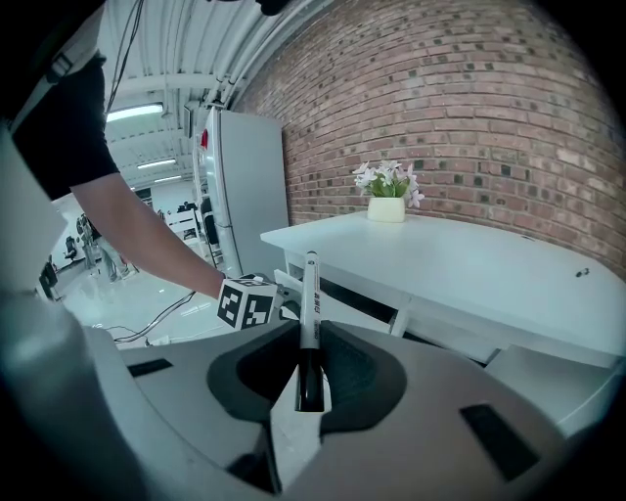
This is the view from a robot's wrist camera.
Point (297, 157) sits 1.109 m from the camera.
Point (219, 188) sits 0.887 m from the camera.
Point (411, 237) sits 0.300 m from the camera.
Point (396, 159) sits 0.608 m from the camera.
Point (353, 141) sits 0.735 m from the camera.
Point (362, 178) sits 0.439 m from the camera.
